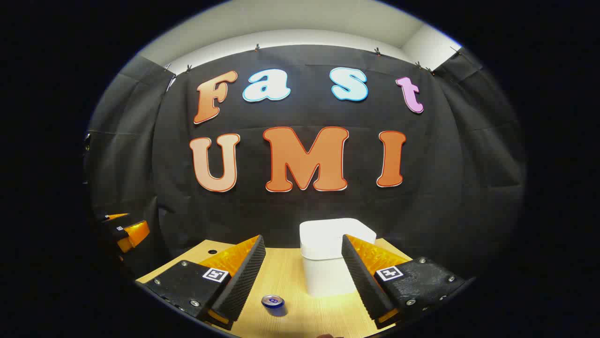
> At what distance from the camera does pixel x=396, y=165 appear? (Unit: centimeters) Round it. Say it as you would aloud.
sixty-five centimetres
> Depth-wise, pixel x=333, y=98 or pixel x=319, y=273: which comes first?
pixel x=319, y=273
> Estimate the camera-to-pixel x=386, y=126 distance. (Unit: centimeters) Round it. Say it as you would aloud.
sixty-three centimetres
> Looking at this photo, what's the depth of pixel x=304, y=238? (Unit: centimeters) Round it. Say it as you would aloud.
thirty-six centimetres
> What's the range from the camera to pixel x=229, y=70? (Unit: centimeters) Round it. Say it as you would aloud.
fifty-seven centimetres
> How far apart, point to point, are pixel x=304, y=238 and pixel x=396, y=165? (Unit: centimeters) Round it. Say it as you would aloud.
sixty centimetres
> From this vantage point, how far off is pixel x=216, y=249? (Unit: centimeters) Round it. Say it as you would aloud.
sixty-four centimetres
